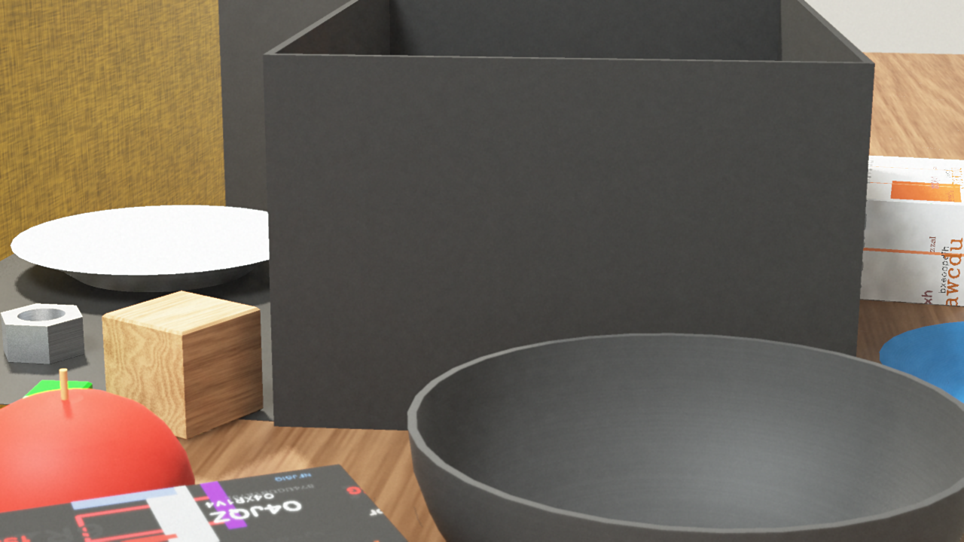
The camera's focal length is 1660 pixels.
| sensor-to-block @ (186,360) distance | 0.728 meters. |
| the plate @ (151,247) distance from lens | 1.065 meters. |
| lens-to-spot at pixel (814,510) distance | 0.615 meters. |
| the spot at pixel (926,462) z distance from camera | 0.584 meters. |
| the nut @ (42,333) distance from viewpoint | 0.838 meters. |
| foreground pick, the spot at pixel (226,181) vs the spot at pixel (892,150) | The spot at pixel (892,150). |
